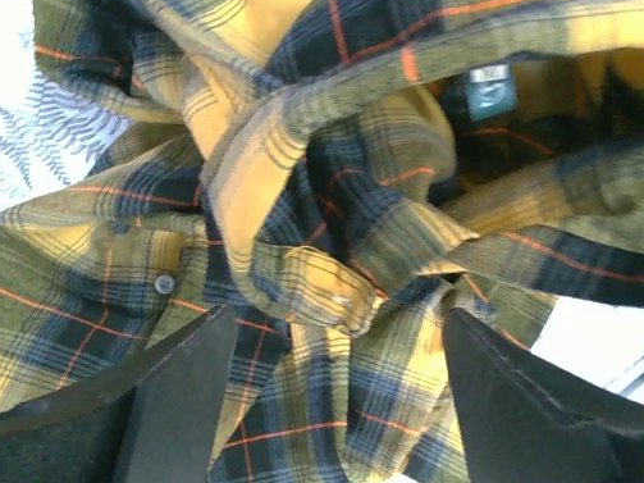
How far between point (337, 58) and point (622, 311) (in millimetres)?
389

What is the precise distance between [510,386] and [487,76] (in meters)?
0.12

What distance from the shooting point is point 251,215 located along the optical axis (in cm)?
15.6

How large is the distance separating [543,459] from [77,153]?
343 mm

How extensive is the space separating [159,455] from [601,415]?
7.4cm

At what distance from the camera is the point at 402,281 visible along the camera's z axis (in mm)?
177

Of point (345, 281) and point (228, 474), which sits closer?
point (345, 281)

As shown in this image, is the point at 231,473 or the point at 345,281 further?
the point at 231,473

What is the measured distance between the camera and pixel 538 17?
10.9cm

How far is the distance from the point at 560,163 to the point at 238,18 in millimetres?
153

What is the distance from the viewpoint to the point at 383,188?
0.593 feet

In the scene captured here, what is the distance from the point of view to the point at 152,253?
0.31 m

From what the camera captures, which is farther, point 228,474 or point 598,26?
point 228,474

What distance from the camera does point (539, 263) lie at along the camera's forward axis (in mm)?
152

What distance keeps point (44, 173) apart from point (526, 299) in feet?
1.13

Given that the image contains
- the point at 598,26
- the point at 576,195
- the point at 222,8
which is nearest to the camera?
the point at 598,26

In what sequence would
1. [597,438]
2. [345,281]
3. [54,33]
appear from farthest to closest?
1. [54,33]
2. [345,281]
3. [597,438]

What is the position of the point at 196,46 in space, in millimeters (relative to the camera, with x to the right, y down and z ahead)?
(-48, -74, 193)

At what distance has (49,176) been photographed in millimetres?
332

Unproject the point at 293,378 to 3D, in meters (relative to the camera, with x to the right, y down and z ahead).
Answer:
(-0.017, 0.083, 0.301)

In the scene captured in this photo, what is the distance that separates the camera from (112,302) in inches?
12.29

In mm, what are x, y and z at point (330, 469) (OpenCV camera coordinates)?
(5, 131, 281)

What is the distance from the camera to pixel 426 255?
0.16 metres
